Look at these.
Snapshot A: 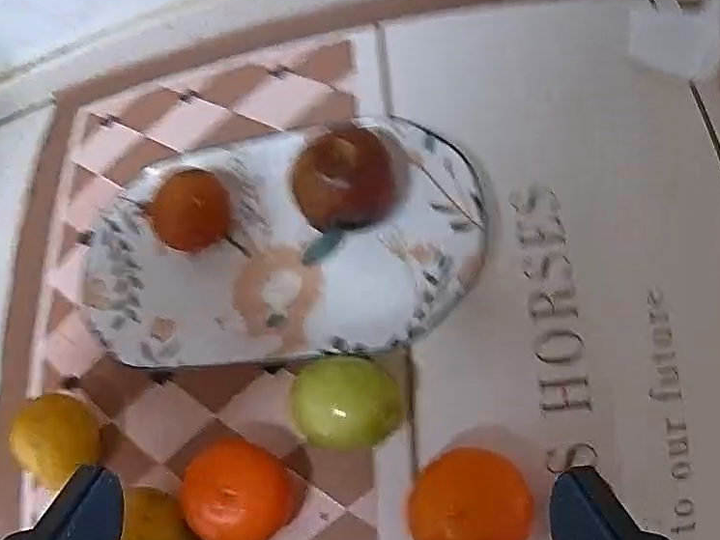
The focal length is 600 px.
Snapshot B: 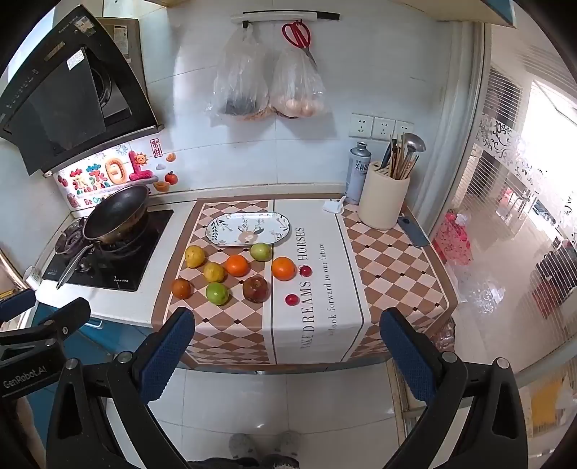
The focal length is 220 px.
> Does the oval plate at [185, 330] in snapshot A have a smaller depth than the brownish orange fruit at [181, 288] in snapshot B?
yes
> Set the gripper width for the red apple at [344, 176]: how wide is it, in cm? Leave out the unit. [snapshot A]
6.1
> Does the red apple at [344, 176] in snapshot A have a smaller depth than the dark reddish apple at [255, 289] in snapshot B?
yes
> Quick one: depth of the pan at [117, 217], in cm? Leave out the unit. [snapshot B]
70.3
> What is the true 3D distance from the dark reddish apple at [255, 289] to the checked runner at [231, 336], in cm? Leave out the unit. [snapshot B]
13.7
